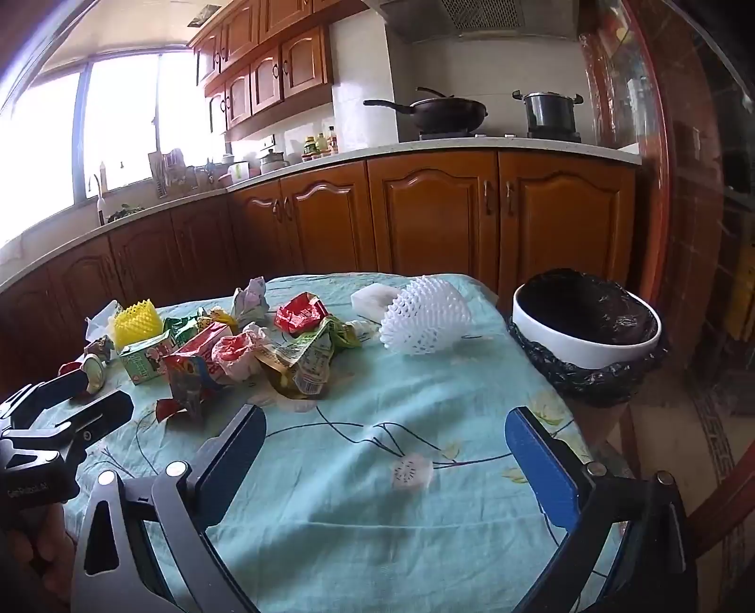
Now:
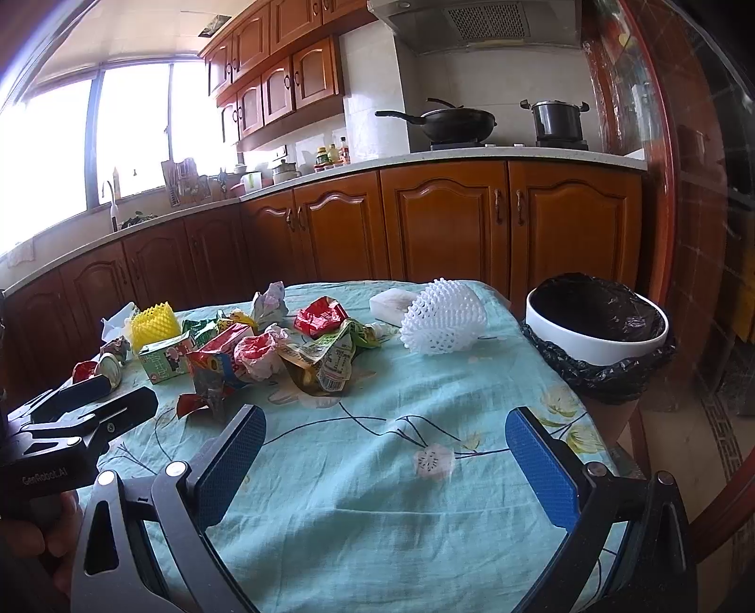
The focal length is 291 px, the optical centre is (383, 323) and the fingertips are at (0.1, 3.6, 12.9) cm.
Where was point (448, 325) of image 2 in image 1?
[430, 324]
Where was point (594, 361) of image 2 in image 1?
[583, 364]
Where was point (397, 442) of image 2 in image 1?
[373, 451]
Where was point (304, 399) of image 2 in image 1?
[282, 402]
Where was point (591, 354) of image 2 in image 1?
[579, 357]
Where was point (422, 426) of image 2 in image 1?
[399, 434]
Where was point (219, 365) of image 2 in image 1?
[195, 368]
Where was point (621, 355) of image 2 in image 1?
[611, 359]
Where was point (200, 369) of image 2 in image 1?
[177, 372]
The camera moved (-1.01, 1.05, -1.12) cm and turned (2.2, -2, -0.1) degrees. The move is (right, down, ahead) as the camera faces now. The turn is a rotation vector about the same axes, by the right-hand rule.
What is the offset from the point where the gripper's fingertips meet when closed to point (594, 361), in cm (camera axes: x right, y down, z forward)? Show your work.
In image 1: (583, 364)
Lens distortion: noticeable, but triangulation still works here
Without the rotation = (583, 364) rotated by (-2.2, 2, 0.1) degrees = (600, 377)
Shift in y = 377 - 361 = 16 px
Pixels from centre = 377 - 323 = 54 px
Depth = (focal length · move down - pixels from centre · move ahead) / shift = (291 · 1.05 - 54 · (-1.12)) / 16 = (305.55 - (-60.48)) / 16 = 366.03 / 16 = 22.9 cm
Right of the camera ≈ 20.8 cm
Down from the camera ≈ 3.7 cm
From the fingertips = (right, down, depth) - fingertips = (20.8, 3.7, 22.9) - (0.1, 3.6, 12.9) = (20.7, 0.1, 10.0) cm
Between the fingers? no
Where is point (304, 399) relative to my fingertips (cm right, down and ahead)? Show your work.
In image 1: (282, 402)
Lens distortion: too large to triangulate
Estimated depth ≈ 25.7 cm
Right of the camera ≈ -7.3 cm
Down from the camera ≈ 7.1 cm
From the fingertips = (right, down, depth) - fingertips = (-7.3, 7.1, 25.7) - (0.1, 3.6, 12.9) = (-7.4, 3.5, 12.8) cm
Between the fingers? no
